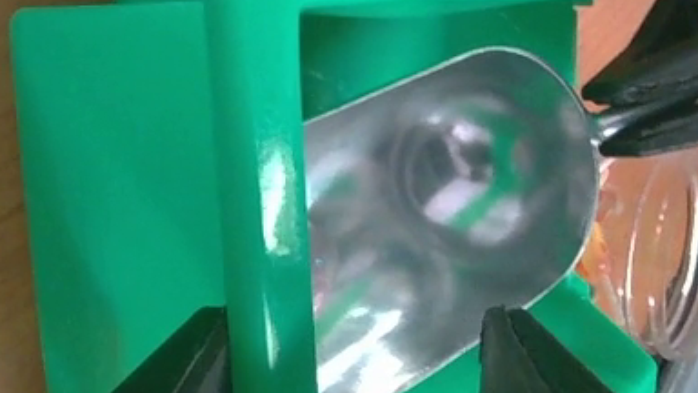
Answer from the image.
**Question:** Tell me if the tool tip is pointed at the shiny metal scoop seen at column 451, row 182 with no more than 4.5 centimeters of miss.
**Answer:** Yes.

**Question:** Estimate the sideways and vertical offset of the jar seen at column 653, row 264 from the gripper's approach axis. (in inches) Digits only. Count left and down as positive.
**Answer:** (-4, 4)

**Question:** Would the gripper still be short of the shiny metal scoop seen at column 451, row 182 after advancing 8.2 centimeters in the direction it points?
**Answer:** No.

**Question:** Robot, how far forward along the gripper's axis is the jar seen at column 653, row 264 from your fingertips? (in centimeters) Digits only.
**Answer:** 15

